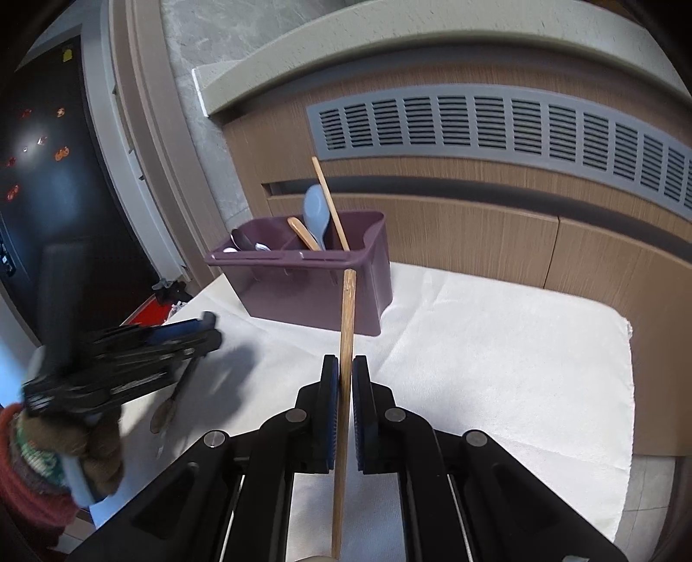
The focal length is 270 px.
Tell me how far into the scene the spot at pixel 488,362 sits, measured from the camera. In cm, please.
21.1 centimetres.
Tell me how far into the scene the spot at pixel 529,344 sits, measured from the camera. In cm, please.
21.1 centimetres.
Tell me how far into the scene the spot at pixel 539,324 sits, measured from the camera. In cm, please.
22.4 centimetres.
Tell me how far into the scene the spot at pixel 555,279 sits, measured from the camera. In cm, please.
24.3 centimetres.
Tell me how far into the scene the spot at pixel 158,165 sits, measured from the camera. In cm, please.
32.9 centimetres.
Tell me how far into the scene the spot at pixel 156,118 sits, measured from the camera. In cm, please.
25.8 centimetres.
